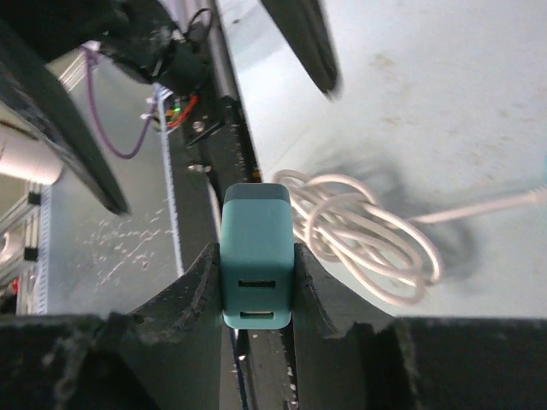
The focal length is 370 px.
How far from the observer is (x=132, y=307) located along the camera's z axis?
0.488 m

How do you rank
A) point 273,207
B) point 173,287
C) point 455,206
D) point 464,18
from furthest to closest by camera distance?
point 464,18, point 455,206, point 273,207, point 173,287

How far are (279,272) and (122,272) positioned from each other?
1.516 feet

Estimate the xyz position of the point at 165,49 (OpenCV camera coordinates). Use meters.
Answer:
(-0.132, -0.190, 0.443)

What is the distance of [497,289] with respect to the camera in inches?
10.51

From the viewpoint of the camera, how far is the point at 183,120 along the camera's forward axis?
513mm

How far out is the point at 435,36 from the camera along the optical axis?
1.115ft

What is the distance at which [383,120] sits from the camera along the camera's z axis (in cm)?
34.9

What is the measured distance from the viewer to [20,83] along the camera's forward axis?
106mm

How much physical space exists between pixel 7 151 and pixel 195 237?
0.442 m

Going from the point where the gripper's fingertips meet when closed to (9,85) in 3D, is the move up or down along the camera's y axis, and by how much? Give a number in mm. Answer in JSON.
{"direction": "up", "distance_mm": 53}

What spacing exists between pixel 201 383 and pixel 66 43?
0.482 ft

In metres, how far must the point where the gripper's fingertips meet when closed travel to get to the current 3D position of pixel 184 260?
0.323

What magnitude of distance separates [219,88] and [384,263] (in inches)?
12.57

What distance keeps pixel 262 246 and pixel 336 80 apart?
70mm

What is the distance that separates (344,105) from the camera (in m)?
0.379

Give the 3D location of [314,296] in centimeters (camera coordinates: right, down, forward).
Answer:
(1.0, 2.2, 9.0)

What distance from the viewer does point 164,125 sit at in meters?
0.546

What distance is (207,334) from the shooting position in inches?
3.48

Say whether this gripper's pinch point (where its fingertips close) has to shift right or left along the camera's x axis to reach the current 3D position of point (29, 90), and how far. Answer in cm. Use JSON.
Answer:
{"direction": "left", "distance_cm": 6.7}

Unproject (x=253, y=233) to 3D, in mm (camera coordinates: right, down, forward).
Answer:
(-7, 10, 126)

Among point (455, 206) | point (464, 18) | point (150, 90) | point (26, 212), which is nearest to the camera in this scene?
point (455, 206)

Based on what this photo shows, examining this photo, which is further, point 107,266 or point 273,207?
point 107,266

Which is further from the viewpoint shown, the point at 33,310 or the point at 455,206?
the point at 33,310

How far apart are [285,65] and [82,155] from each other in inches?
14.28

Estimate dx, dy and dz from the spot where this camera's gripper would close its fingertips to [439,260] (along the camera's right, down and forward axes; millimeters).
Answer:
(128, 22, 123)
